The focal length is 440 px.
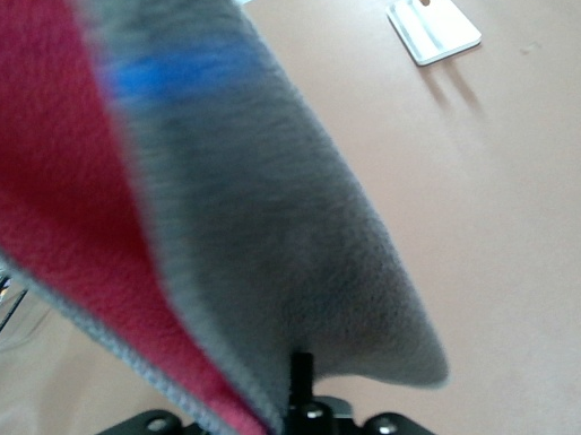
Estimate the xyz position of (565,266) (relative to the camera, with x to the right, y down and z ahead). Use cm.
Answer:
(26.0, 4.6, 39.6)

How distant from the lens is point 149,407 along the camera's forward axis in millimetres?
479

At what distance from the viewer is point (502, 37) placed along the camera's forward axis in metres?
0.66

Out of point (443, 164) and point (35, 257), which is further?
point (443, 164)

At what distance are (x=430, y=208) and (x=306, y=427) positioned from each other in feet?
1.41

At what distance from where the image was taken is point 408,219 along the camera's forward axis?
50.4cm

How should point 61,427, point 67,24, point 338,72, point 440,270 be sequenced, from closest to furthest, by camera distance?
point 67,24
point 440,270
point 61,427
point 338,72

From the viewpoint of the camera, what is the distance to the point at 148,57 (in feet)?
0.29

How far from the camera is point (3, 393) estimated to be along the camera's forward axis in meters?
0.59

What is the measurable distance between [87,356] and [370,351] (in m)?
0.52

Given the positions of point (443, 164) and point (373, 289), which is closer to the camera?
point (373, 289)

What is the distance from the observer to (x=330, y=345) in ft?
0.49

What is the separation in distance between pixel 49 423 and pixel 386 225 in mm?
457

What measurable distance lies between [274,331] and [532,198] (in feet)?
1.39

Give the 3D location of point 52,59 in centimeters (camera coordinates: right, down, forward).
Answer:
(-4.6, -3.1, 8.7)

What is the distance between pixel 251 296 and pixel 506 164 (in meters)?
0.47

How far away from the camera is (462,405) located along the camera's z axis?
354 millimetres

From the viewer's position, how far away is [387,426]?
107mm

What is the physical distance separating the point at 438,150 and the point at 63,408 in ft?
1.82

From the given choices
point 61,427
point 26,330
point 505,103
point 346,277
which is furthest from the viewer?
point 26,330

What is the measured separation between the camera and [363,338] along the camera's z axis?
0.15 metres

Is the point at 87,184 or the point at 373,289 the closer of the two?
the point at 87,184

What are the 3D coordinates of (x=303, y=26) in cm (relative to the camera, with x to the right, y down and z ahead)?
(2.9, -41.6, 95.1)
